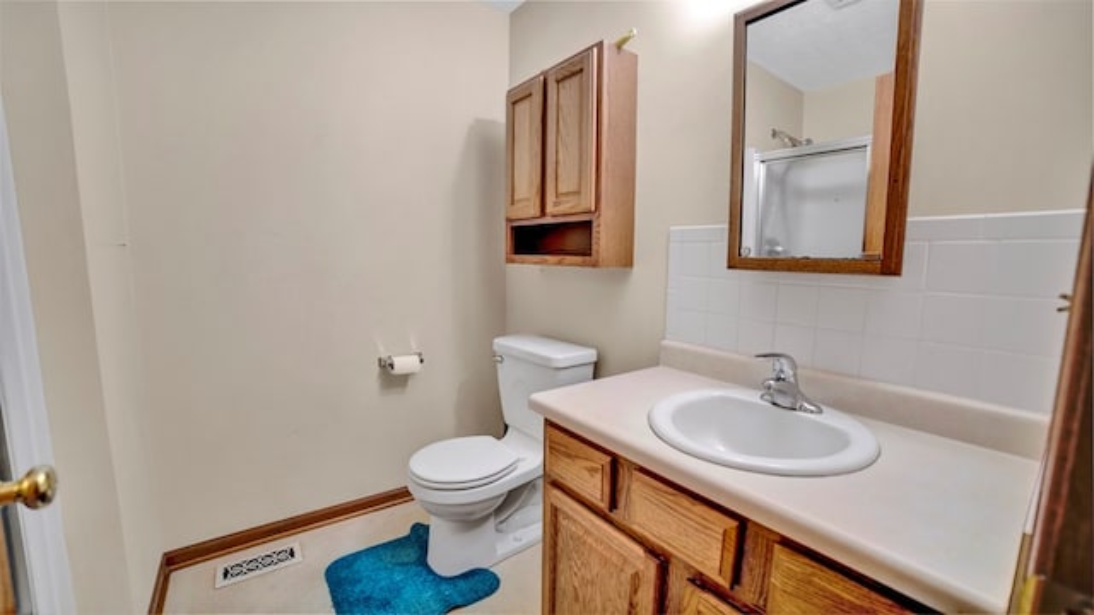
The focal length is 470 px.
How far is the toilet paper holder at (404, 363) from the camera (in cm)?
203.5
